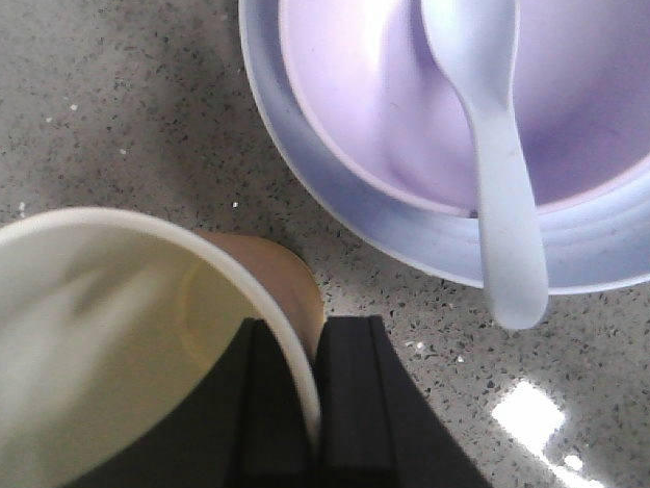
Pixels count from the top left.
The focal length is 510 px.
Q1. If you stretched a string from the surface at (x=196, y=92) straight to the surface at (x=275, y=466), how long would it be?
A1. 20.9 centimetres

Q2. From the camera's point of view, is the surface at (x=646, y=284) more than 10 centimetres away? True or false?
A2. true

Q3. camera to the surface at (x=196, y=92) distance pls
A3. 24.1 centimetres

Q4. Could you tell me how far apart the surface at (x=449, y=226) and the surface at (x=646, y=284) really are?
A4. 8.3 centimetres

